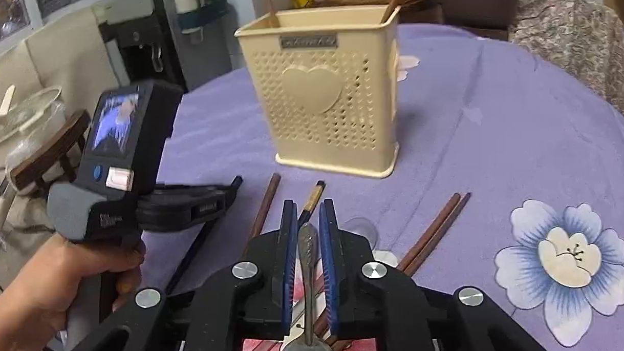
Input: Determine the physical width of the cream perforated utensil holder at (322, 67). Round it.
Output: 0.13 m
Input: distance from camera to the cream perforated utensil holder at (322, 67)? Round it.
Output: 0.26 m
